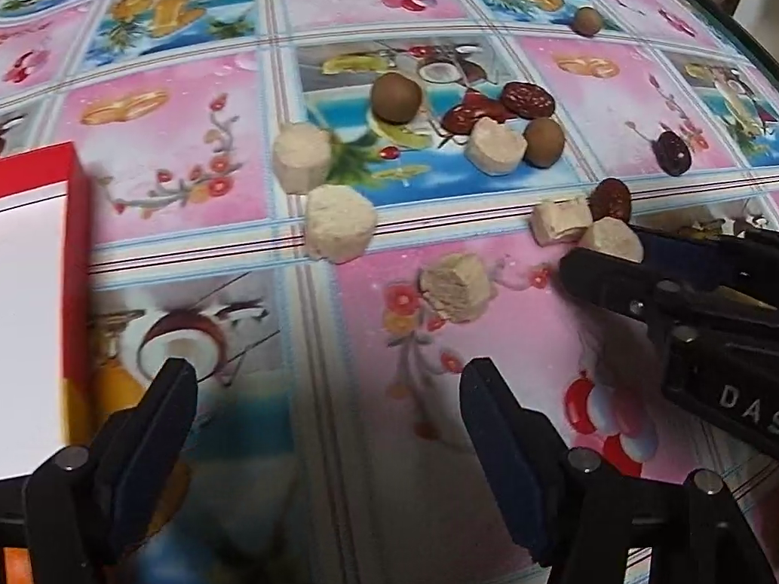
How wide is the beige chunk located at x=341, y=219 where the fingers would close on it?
About 26 mm
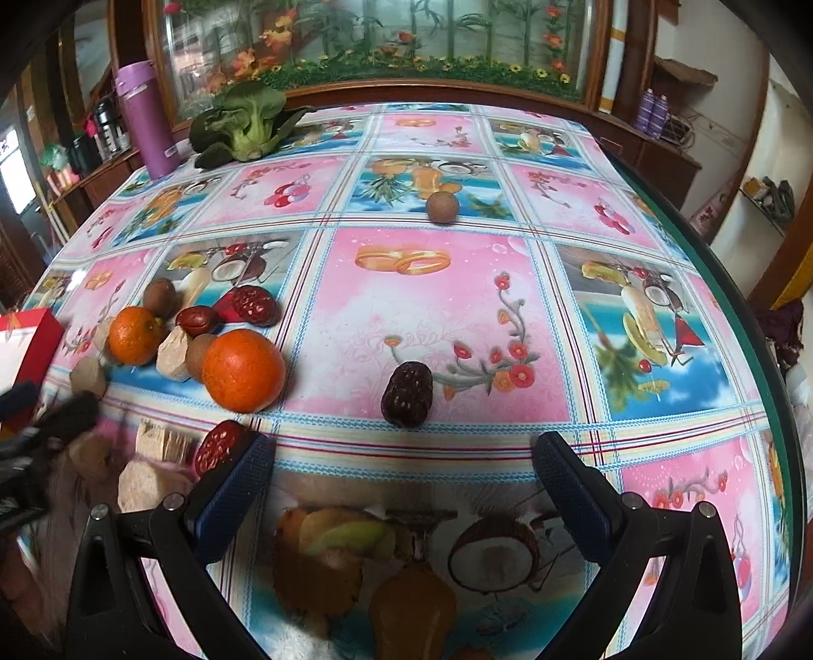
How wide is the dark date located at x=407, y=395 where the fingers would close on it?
About 18 mm
